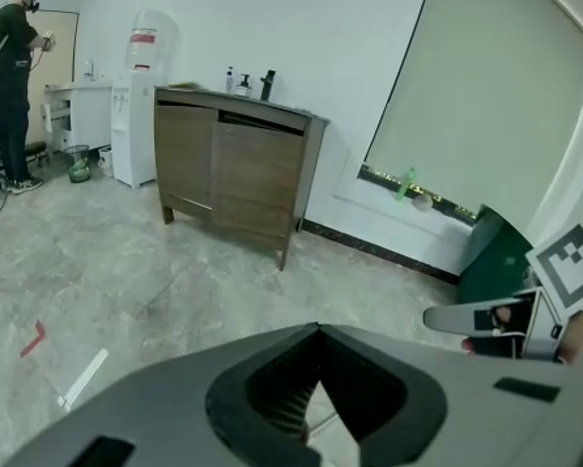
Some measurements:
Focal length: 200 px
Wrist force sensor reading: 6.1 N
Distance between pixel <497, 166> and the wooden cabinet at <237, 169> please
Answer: 169.3 cm
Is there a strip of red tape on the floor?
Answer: Yes, on the left
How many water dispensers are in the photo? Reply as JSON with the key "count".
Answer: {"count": 1}
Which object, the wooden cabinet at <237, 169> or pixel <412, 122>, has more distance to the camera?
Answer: Pixel <412, 122>
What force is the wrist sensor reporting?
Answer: 6.1 N
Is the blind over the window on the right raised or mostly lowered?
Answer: Mostly lowered
